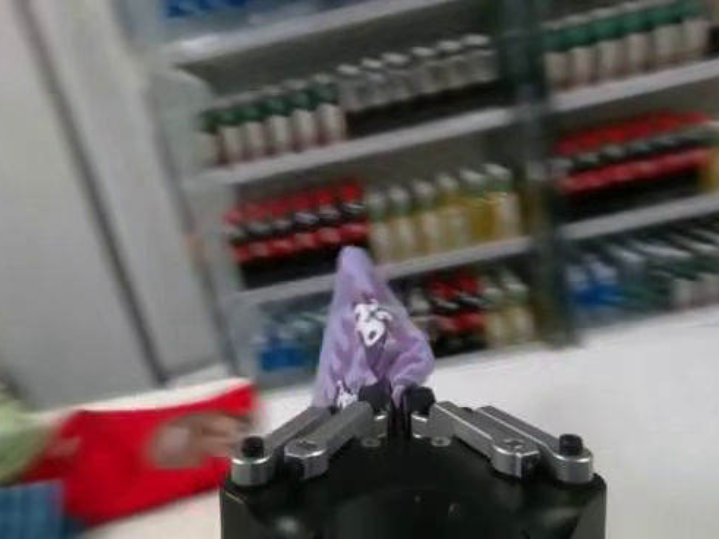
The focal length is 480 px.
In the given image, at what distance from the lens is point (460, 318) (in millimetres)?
1458

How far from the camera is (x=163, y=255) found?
6.900 ft

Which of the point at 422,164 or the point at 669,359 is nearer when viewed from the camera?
the point at 669,359

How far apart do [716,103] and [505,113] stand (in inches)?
34.80

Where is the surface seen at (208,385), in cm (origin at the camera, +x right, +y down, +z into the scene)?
(-23.5, 18.1, 75.2)

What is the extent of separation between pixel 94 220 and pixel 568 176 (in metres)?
1.838

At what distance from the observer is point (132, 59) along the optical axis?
1.181 metres

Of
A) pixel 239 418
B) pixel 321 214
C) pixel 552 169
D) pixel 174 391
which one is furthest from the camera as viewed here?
pixel 321 214

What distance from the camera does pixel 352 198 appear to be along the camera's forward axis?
1.409m

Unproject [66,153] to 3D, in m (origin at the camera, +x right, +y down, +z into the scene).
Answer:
(-1.182, -0.469, 1.960)

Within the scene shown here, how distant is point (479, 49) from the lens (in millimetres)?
1292

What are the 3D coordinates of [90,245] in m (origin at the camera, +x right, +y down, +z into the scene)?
(-1.149, -0.103, 2.068)

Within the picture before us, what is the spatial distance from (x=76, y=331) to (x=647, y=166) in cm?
232.1

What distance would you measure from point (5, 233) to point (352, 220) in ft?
5.310

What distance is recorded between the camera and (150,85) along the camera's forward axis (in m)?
1.220

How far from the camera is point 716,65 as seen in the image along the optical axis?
1259mm

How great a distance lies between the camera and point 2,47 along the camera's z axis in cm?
184.8

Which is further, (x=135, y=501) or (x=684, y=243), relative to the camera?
(x=684, y=243)

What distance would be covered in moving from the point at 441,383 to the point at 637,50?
3.848 feet

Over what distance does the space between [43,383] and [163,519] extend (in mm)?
2199

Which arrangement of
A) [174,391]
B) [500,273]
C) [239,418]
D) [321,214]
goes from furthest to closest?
[500,273], [321,214], [174,391], [239,418]

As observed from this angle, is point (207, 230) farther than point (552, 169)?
Yes

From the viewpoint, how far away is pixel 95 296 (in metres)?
2.135
